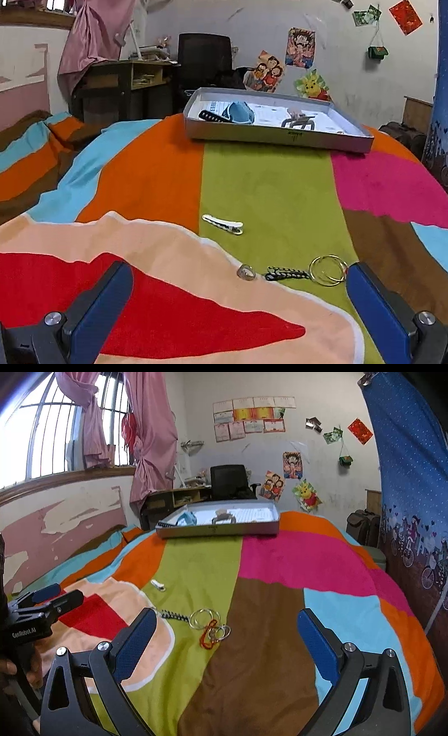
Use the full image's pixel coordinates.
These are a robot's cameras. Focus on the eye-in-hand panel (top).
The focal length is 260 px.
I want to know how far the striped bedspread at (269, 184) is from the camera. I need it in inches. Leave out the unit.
15.3

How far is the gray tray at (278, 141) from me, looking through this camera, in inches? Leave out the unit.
16.3

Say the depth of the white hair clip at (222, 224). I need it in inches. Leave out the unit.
12.7

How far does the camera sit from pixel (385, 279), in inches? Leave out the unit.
9.8

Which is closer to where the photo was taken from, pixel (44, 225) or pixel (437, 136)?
pixel (44, 225)

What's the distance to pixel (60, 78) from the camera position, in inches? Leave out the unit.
42.1

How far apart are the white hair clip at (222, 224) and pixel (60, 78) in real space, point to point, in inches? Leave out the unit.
50.8

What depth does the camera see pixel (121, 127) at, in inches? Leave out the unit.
28.5

